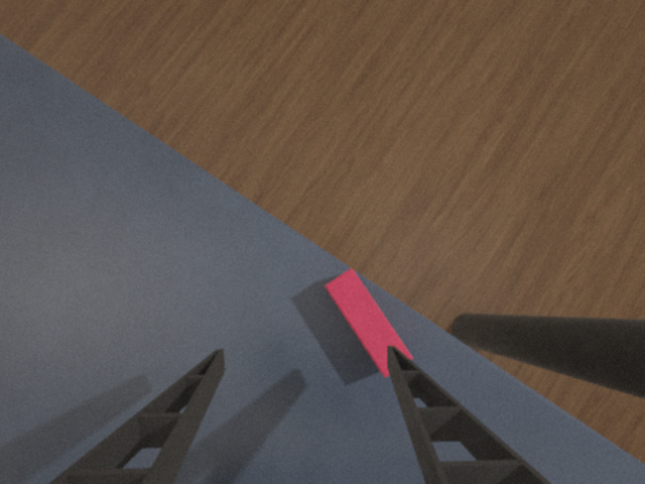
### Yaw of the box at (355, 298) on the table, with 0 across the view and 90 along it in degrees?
about 57 degrees

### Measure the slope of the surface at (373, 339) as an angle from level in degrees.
about 0 degrees

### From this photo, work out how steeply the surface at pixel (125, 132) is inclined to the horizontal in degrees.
about 0 degrees

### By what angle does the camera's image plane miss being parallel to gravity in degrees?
about 79 degrees

